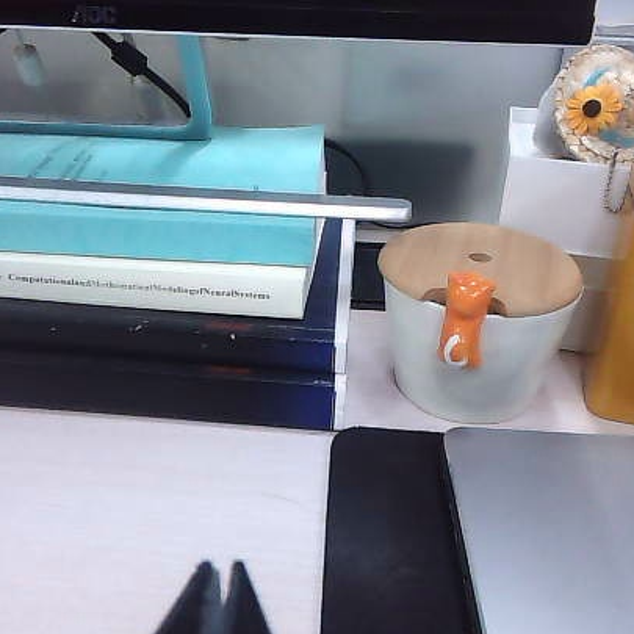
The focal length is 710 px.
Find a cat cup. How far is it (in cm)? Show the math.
Location: (475, 323)
Opposite edges: (387, 322), (567, 322)
Apparent span = 567 - 387 = 180 px
Actual span ~ 8.8 cm
Distance from the camera = focal length * actual span / apparent span = 710 * 8.8 / 180 = 34.7 cm
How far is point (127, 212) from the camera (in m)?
0.380
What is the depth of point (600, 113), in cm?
38.3
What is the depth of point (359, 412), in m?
0.384
